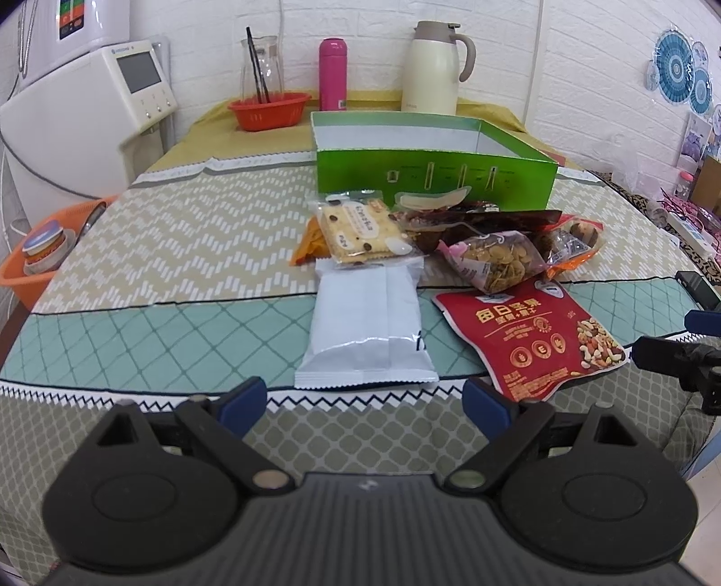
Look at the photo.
Distance (the spot at column 204, row 57, the spot at column 655, row 366) (centimetres): 94.6
distance from the spot at column 139, row 173 to the spot at column 286, row 359 (centimetres): 70.0
the spot at column 204, row 57 z distance from camera (centimetres): 57.6
the spot at column 451, row 105–the spot at column 365, row 104 distance (centimetres): 21.1
the spot at column 139, row 173 to the spot at column 655, row 366 depth separation (centimetres): 46.2
the spot at column 192, row 327 vs the spot at column 365, row 104 closest: spot at column 192, row 327
excess range of the spot at column 451, row 105 relative to the spot at column 286, row 359 (centimetres): 46.4
